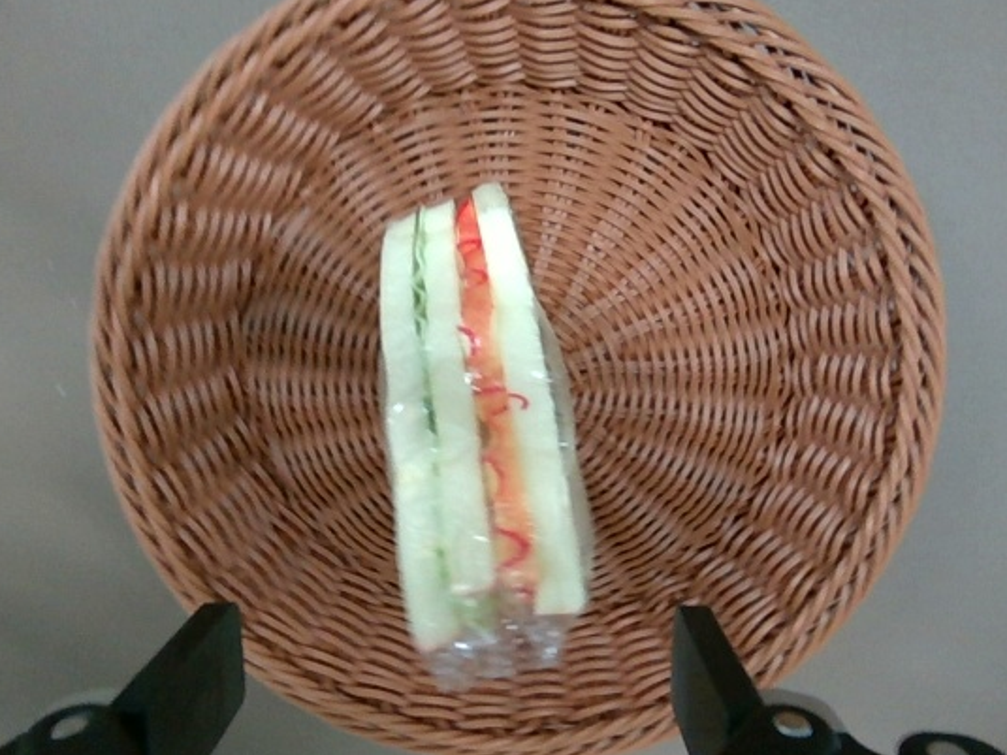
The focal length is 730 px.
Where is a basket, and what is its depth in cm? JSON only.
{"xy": [757, 298], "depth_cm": 28.2}
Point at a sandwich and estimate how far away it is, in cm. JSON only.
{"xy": [477, 432], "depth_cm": 20.6}
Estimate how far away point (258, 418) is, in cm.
30.2
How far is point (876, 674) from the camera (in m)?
0.34
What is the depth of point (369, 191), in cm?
27.7
